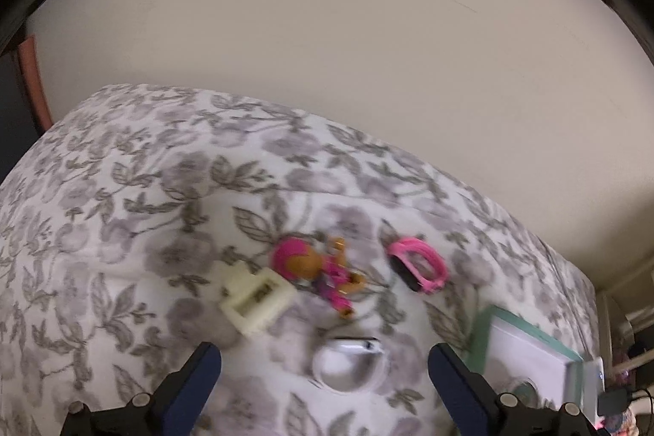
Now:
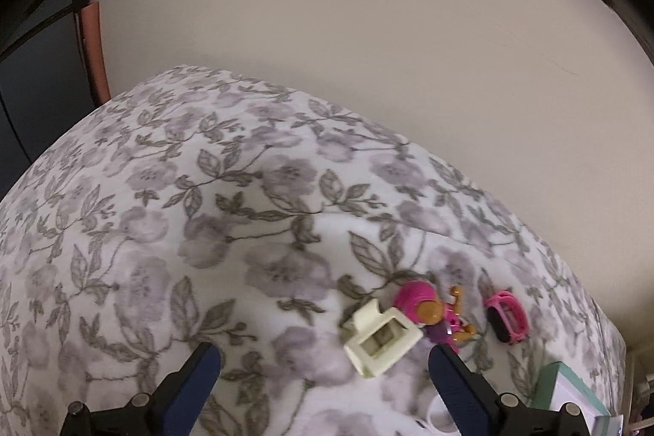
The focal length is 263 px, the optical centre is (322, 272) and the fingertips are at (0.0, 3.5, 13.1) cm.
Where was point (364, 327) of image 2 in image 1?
[237, 289]
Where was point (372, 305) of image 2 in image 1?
[243, 268]
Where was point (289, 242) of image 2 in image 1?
[179, 227]
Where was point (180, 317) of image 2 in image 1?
[98, 307]
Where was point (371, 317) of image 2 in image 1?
[244, 280]
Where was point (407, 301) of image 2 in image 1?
[280, 260]
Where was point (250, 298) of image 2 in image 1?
[148, 281]
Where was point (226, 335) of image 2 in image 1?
[131, 316]
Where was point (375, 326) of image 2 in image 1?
[248, 288]
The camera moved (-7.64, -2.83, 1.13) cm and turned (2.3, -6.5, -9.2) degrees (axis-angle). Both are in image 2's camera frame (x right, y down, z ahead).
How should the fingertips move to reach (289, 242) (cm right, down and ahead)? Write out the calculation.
Same point in image 1: (179, 227)
Lens distortion: too large to triangulate
Estimated depth ≈ 23.6 cm
Right of the camera ≈ -3.1 cm
Down from the camera ≈ -2.8 cm
From the fingertips = (right, down, depth) - fingertips = (-3.1, -2.8, 23.6) - (0.0, 3.5, 13.1) = (-3.1, -6.3, 10.5) cm
Would the fingertips close on that exact spot? no
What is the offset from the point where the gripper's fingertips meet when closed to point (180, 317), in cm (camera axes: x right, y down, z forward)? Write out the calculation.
Same point in image 1: (98, 307)
Lens distortion: too large to triangulate
Estimated depth ≈ 18.8 cm
Right of the camera ≈ -11.6 cm
Down from the camera ≈ 3.6 cm
From the fingertips = (right, down, depth) - fingertips = (-11.6, 3.6, 18.8) - (0.0, 3.5, 13.1) = (-11.6, 0.1, 5.7) cm
Would the fingertips close on that exact spot? no
